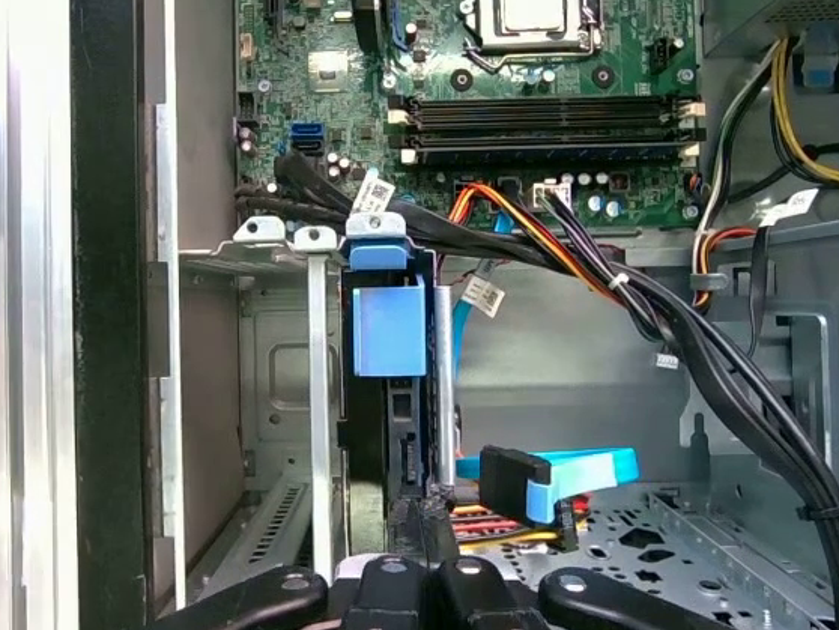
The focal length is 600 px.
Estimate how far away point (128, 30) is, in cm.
15.9
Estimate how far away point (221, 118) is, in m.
0.29
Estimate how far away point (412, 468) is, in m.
0.18
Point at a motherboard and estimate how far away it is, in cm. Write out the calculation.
Location: (435, 59)
Opposite edges: (238, 77), (698, 77)
Size in the image = 698 − 238 = 460 px
True size ≈ 24.4 cm
Distance from the camera = focal length × true size / size in the image = 600 × 24.4 / 460 = 31.8 cm
